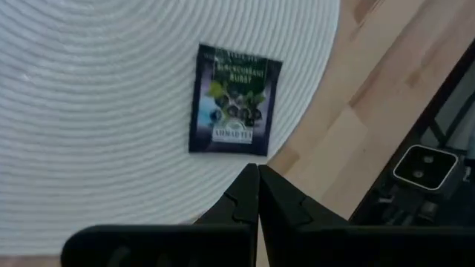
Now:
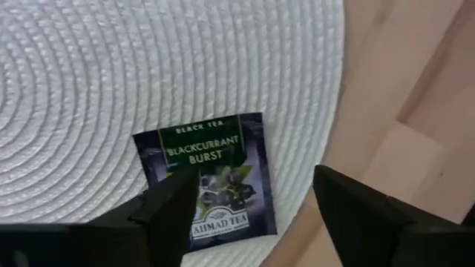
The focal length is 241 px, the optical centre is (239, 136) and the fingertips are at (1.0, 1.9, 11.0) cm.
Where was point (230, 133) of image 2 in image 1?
[260, 68]
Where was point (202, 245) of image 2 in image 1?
[217, 147]
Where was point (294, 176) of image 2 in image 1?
[286, 117]
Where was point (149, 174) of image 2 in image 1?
[199, 75]
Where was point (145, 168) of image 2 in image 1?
[198, 69]
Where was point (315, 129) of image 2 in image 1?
[306, 89]
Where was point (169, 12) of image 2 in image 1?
out of view
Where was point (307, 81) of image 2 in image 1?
[309, 55]
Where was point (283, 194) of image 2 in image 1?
[277, 128]
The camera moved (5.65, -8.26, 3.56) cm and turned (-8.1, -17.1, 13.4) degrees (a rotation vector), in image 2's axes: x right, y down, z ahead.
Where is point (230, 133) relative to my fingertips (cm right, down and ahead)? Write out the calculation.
In image 1: (260, 68)
Lens distortion: small
With the camera's turn undone = (260, 68) rotated by (8.1, 17.1, -13.4) degrees = (316, 11)
Parallax in y = 11 - 133 = -122 px
Pixels from centre = 11 - 136 = -125 px
Depth = (focal length × move down - pixels from centre × move ahead) / parallax = (241 × (-8.26) - (-125) × 3.56) / (-122) = (-1990.66 - (-445)) / (-122) = -1545.66 / (-122) = 12.7 cm
Right of the camera = (x - centre x) × depth / focal length = (230 - 239) × 12.7 / 241 = -0.5 cm
Down from the camera = (y - centre y) × depth / focal length = (133 - 136) × 12.7 / 241 = -0.2 cm
From the fingertips = (right, down, depth) - fingertips = (-0.5, -0.2, 12.7) - (1.0, 1.9, 11.0) = (-1.5, -2.1, 1.7) cm
Between the fingers? no
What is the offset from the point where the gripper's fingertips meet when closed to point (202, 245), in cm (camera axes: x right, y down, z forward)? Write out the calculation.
In image 1: (217, 147)
Lens distortion: small
With the camera's turn undone = (217, 147) rotated by (8.1, 17.1, -13.4) degrees = (288, 109)
Parallax in y = 109 - 245 = -136 px
Pixels from centre = 109 - 136 = -27 px
Depth = (focal length × move down - pixels from centre × move ahead) / parallax = (241 × (-8.26) - (-27) × 3.56) / (-136) = (-1990.66 - (-96.12)) / (-136) = -1894.54 / (-136) = 13.9 cm
Right of the camera = (x - centre x) × depth / focal length = (202 - 239) × 13.9 / 241 = -2.1 cm
Down from the camera = (y - centre y) × depth / focal length = (245 - 136) × 13.9 / 241 = 6.3 cm
From the fingertips = (right, down, depth) - fingertips = (-2.1, 6.3, 13.9) - (1.0, 1.9, 11.0) = (-3.1, 4.4, 2.9) cm
Between the fingers? no
